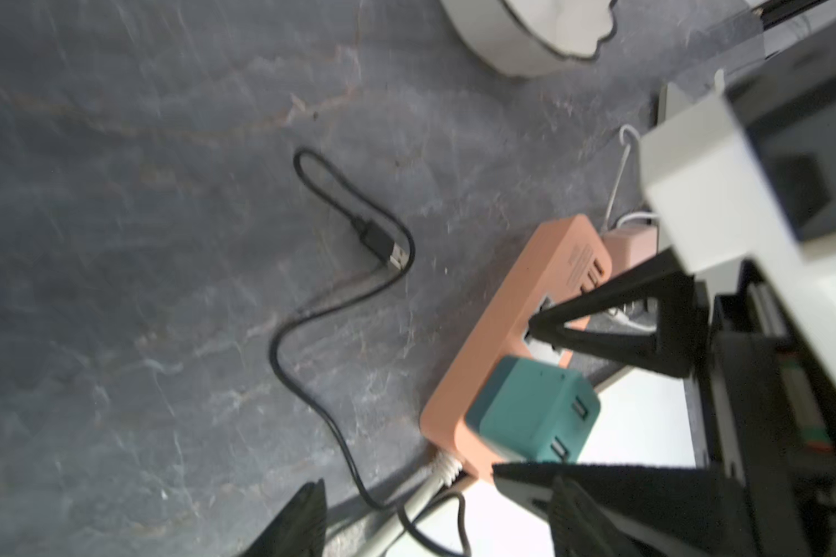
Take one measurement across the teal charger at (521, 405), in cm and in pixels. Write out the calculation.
True size ≈ 4.9 cm
Endpoints: (483, 387), (588, 436)
Apparent size = √((588 − 483)² + (436 − 387)²) = 116 px
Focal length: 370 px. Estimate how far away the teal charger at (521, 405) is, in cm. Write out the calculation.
Depth = focal length × true size / apparent size = 370 × 4.9 / 116 = 15.6 cm
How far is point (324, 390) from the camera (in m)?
0.172
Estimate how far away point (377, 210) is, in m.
0.190
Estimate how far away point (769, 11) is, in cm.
58.2
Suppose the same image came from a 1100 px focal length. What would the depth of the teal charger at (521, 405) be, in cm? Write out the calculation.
Depth = focal length × true size / apparent size = 1100 × 4.9 / 116 = 46.5 cm
